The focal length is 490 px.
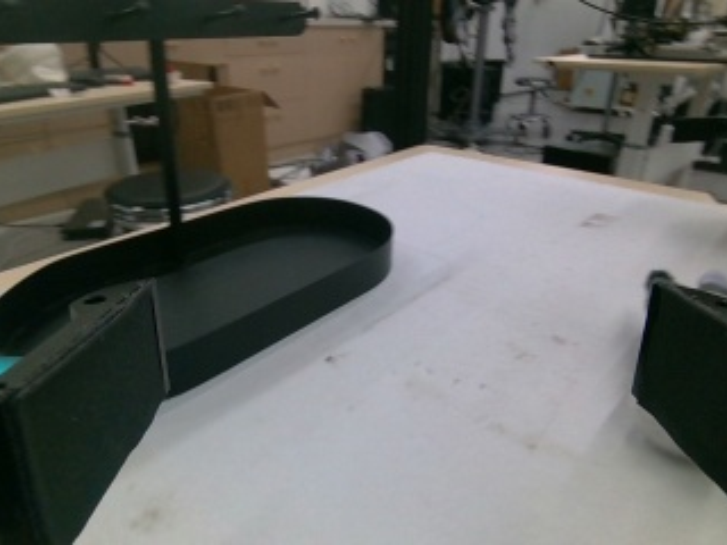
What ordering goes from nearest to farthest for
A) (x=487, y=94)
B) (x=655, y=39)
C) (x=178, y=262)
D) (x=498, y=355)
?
(x=498, y=355) < (x=178, y=262) < (x=655, y=39) < (x=487, y=94)

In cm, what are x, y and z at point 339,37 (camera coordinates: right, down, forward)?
(-15.1, -147.5, 307.9)

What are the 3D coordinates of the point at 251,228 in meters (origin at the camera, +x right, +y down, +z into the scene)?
(-0.104, -0.041, 0.453)

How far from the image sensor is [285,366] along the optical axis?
286 millimetres

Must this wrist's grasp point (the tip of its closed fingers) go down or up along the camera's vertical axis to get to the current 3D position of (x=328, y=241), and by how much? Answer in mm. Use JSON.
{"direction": "up", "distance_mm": 35}

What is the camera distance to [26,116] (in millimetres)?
1171

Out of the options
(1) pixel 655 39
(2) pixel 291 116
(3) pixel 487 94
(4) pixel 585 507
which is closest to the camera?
(4) pixel 585 507

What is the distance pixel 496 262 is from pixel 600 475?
0.22 metres

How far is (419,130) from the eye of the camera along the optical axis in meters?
2.55

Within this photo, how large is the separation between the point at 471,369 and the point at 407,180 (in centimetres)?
37.9

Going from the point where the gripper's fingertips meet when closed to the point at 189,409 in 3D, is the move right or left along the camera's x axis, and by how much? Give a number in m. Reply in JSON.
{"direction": "left", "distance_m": 0.097}

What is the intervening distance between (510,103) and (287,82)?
205.0 cm

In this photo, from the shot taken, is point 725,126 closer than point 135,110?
Yes

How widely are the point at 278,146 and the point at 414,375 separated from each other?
289.8 centimetres

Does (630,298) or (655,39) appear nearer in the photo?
(630,298)

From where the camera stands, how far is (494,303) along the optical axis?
356mm

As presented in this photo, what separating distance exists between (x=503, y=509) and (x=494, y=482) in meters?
0.01

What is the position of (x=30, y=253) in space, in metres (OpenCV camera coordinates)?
(-1.341, -0.078, 1.937)

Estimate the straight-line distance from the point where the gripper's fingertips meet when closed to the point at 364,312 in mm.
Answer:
229

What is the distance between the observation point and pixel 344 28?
10.118 feet

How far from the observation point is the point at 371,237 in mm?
440

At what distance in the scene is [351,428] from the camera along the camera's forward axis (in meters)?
0.24

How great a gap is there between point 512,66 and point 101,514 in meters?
4.39

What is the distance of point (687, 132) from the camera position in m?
0.48

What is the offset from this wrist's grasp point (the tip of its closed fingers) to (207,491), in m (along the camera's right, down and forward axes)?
(-0.073, 0.086, 0.095)

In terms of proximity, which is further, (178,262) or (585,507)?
(178,262)

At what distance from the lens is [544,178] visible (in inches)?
25.11
